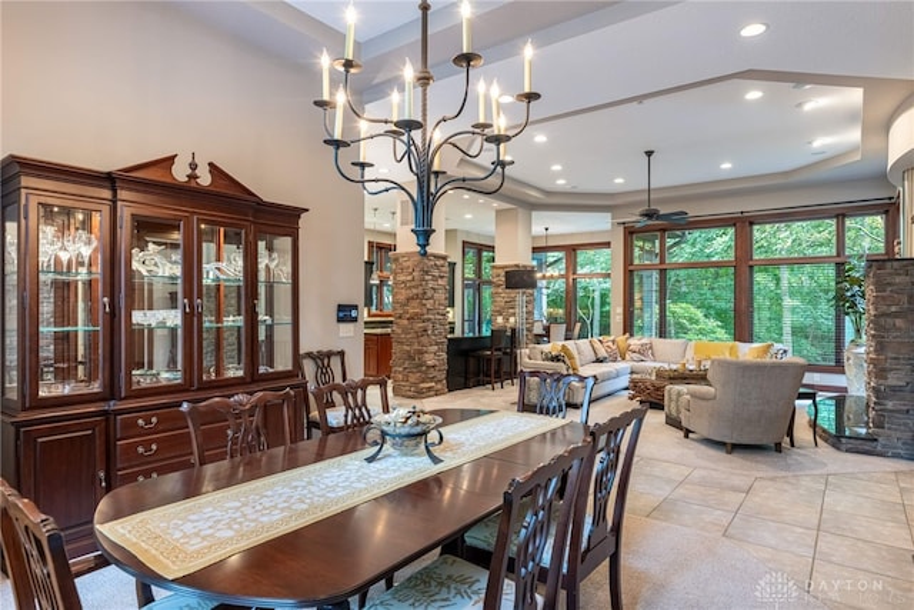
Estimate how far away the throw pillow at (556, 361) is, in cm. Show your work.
Endpoints: (545, 352), (570, 371)
True size ≈ 42.9 cm
Size in the image = √((570 - 545)² + (371 - 352)²) = 31 px
Focal length ≈ 510 px
Distance = focal length · true size / size in the image = 510 · 42.9 / 31 = 705.8 cm
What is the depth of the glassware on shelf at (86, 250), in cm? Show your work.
Endpoints: (84, 230), (87, 271)
True size ≈ 21.1 cm
Size in the image = √((87 - 84)² + (271 - 230)²) = 41 px
Distance = focal length · true size / size in the image = 510 · 21.1 / 41 = 262.5 cm
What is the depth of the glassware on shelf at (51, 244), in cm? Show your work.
Endpoints: (50, 225), (49, 271)
True size ≈ 22.4 cm
Size in the image = √((50 - 49)² + (271 - 225)²) = 46 px
Distance = focal length · true size / size in the image = 510 · 22.4 / 46 = 248.3 cm
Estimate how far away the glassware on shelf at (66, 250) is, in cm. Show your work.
Endpoints: (66, 233), (66, 271)
True size ≈ 19.6 cm
Size in the image = 271 - 233 = 38 px
Distance = focal length · true size / size in the image = 510 · 19.6 / 38 = 263.1 cm
